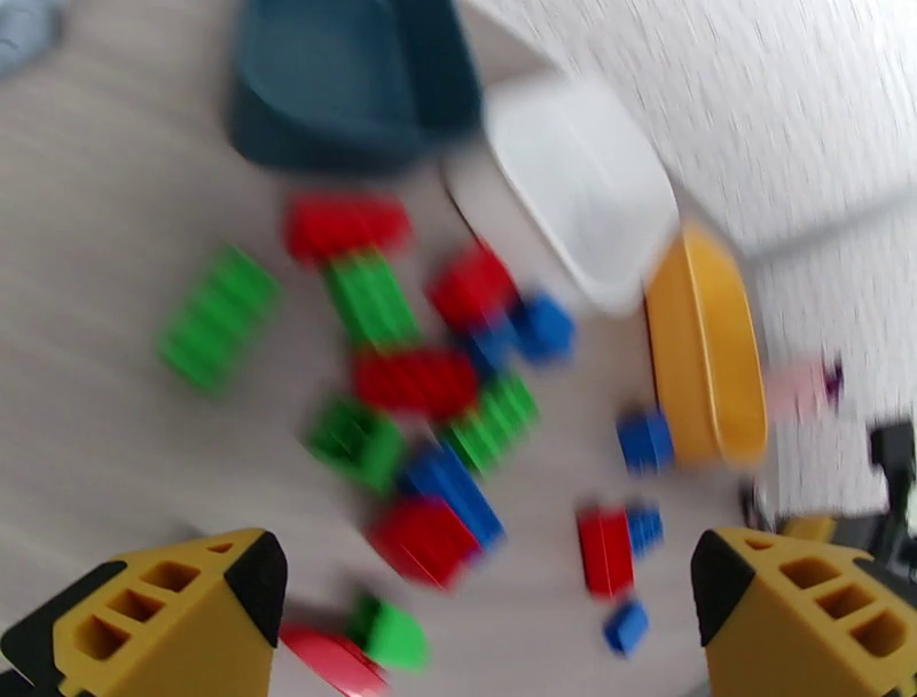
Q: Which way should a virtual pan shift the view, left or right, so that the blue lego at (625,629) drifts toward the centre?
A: right
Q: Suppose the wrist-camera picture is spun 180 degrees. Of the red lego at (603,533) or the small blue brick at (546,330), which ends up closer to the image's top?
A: the red lego
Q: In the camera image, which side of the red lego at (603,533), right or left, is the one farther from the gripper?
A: right
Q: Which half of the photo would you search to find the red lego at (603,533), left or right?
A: right
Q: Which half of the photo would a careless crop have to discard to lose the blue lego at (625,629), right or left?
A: right
